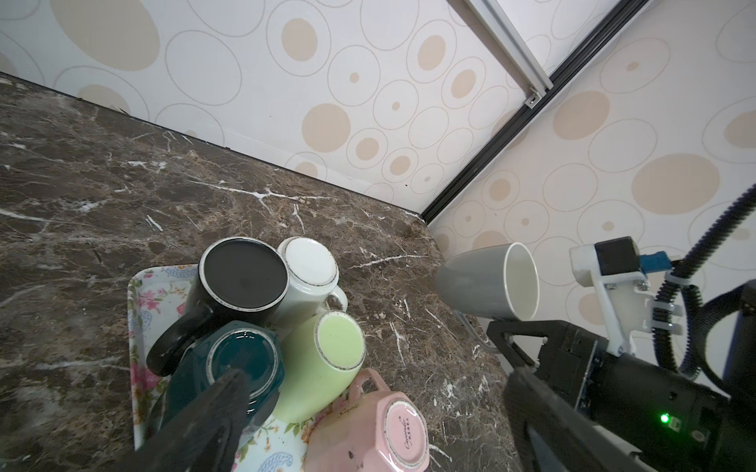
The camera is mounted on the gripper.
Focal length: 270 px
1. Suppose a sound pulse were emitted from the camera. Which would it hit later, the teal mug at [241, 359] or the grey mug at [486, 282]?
the grey mug
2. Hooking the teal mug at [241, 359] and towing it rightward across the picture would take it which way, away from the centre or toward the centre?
toward the centre
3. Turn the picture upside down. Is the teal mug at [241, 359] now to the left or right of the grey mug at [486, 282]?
right
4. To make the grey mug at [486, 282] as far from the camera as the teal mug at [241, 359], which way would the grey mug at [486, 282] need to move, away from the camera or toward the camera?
toward the camera
